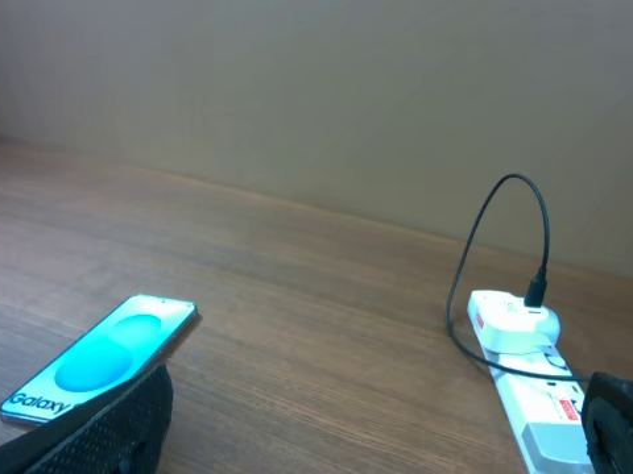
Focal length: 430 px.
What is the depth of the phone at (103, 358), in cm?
32.1
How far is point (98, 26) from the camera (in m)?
0.677
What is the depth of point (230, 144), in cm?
68.8
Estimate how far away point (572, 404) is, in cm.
32.6
